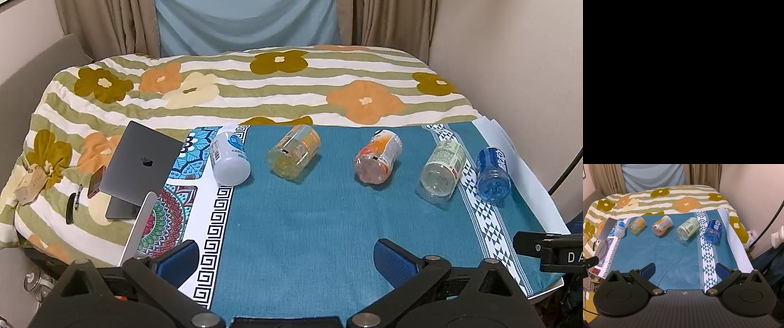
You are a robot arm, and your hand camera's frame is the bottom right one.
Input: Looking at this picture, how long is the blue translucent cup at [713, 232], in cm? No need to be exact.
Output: 10 centimetres or so.
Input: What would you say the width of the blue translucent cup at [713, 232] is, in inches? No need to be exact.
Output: Probably around 2 inches.
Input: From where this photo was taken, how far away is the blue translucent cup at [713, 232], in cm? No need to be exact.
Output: Close to 32 centimetres.
